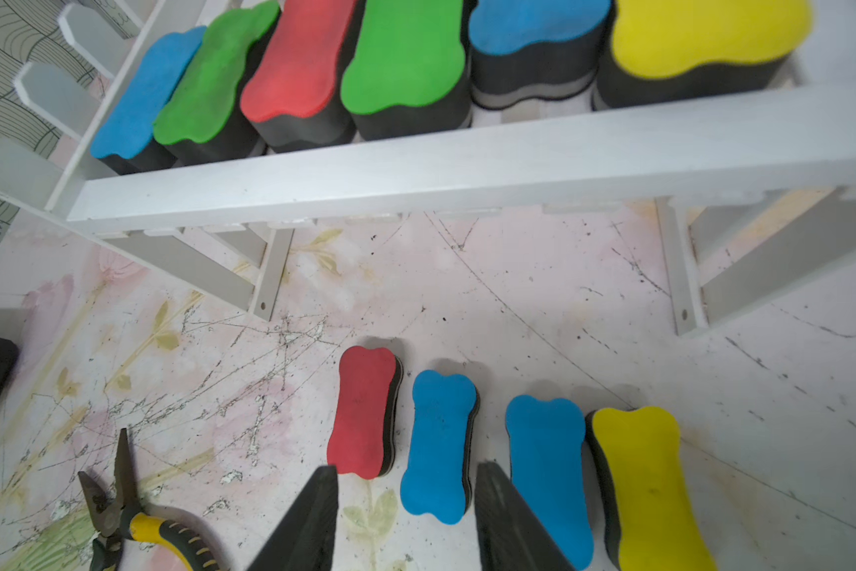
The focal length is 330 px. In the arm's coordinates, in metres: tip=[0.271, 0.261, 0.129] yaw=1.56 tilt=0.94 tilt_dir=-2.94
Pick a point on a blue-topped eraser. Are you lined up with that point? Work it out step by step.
Blue-topped eraser: pixel (435, 482)
Where the gripper would land, going straight down: (453, 473)
Offset right in the picture ≈ -0.010 m
Offset up in the picture ≈ -0.004 m
Picture right, in the arm's axes = (cos(yaw), sin(yaw)) = (cos(1.56), sin(1.56)) = (0.011, 1.000)
Picture up, in the arm's axes = (-sin(yaw), cos(yaw)) = (-1.000, 0.011)
Move = offset right × picture right + offset up × picture up = -0.010 × (0.011, 1.000) + (-0.004) × (-1.000, 0.011) = (0.004, -0.010) m
Goal = tip + move = (0.271, 0.261) + (0.004, -0.010) = (0.275, 0.251) m
Distance to move = √(0.004² + (-0.010)²) = 0.011 m
Lined up (within 0.02 m)? 0.011 < 0.02, so yes
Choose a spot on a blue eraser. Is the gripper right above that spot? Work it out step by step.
Blue eraser: pixel (124, 135)
Where the gripper would land, going straight down: (453, 473)
Offset right in the picture ≈ -0.107 m
Offset up in the picture ≈ 0.117 m
Picture right, in the arm's axes = (cos(yaw), sin(yaw)) = (cos(1.56), sin(1.56)) = (0.011, 1.000)
Picture up, in the arm's axes = (-sin(yaw), cos(yaw)) = (-1.000, 0.011)
Move = offset right × picture right + offset up × picture up = -0.107 × (0.011, 1.000) + 0.117 × (-1.000, 0.011) = (-0.118, -0.106) m
Goal = tip + move = (0.271, 0.261) + (-0.118, -0.106) = (0.153, 0.155) m
Distance to move = √((-0.118)² + (-0.106)²) = 0.159 m
Lined up (within 0.02 m)? 0.159 ≥ 0.02, so no
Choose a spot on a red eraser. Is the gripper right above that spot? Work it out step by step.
Red eraser: pixel (369, 369)
Where the gripper would land, going straight down: (453, 473)
Offset right in the picture ≈ -0.051 m
Offset up in the picture ≈ 0.055 m
Picture right, in the arm's axes = (cos(yaw), sin(yaw)) = (cos(1.56), sin(1.56)) = (0.011, 1.000)
Picture up, in the arm's axes = (-sin(yaw), cos(yaw)) = (-1.000, 0.011)
Move = offset right × picture right + offset up × picture up = -0.051 × (0.011, 1.000) + 0.055 × (-1.000, 0.011) = (-0.056, -0.050) m
Goal = tip + move = (0.271, 0.261) + (-0.056, -0.050) = (0.215, 0.211) m
Distance to move = √((-0.056)² + (-0.050)²) = 0.075 m
Lined up (within 0.02 m)? 0.075 ≥ 0.02, so no
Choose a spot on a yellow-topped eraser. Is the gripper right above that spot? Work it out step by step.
Yellow-topped eraser: pixel (657, 549)
Where the gripper would land, going straight down: (453, 473)
Offset right in the picture ≈ 0.087 m
Offset up in the picture ≈ -0.026 m
Picture right, in the arm's axes = (cos(yaw), sin(yaw)) = (cos(1.56), sin(1.56)) = (0.011, 1.000)
Picture up, in the arm's axes = (-sin(yaw), cos(yaw)) = (-1.000, 0.011)
Move = offset right × picture right + offset up × picture up = 0.087 × (0.011, 1.000) + (-0.026) × (-1.000, 0.011) = (0.027, 0.087) m
Goal = tip + move = (0.271, 0.261) + (0.027, 0.087) = (0.298, 0.348) m
Distance to move = √(0.027² + 0.087²) = 0.091 m
Lined up (within 0.02 m)? 0.091 ≥ 0.02, so no
